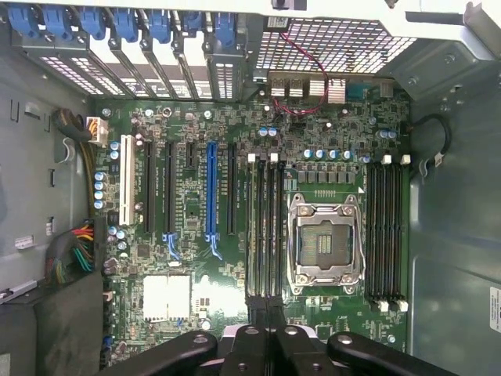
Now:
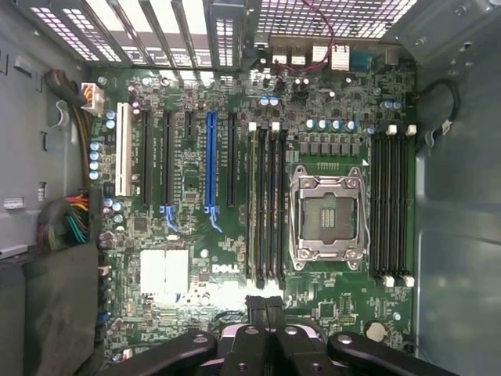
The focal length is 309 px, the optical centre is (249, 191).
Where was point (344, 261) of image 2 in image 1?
[340, 286]
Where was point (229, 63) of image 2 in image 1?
[229, 96]
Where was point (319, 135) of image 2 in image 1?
[316, 164]
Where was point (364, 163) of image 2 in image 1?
[360, 190]
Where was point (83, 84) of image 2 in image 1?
[88, 119]
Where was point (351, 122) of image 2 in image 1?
[347, 151]
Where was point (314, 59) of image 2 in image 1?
[311, 93]
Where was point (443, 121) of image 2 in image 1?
[435, 152]
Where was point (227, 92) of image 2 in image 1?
[227, 122]
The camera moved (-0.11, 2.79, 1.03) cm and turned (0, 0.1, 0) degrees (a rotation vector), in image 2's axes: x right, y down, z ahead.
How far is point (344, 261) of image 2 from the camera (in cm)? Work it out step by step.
Same point in image 1: (340, 286)
Lens distortion: small
Without the rotation = (340, 286) rotated by (0, -0.1, 0) degrees = (339, 286)
Disparity in y = 286 - 261 = 25 px
Pixels from centre = 286 - 191 = 95 px
Depth = (focal length * move down - pixels from centre * move ahead) / disparity = (309 * 2.79 - 95 * 1.03) / 25 = (862.11 - 97.85) / 25 = 764.26 / 25 = 30.6 cm
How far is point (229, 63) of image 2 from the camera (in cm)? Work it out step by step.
Same point in image 1: (229, 96)
Lens distortion: small
Without the rotation = (229, 96) rotated by (0, -0.1, 0) degrees = (228, 96)
Disparity in y = 96 - 63 = 33 px
Pixels from centre = 96 - 191 = -95 px
Depth = (focal length * move down - pixels from centre * move ahead) / disparity = (309 * 2.79 - (-95) * 1.03) / 33 = (862.11 - (-97.85)) / 33 = 959.96 / 33 = 29.1 cm
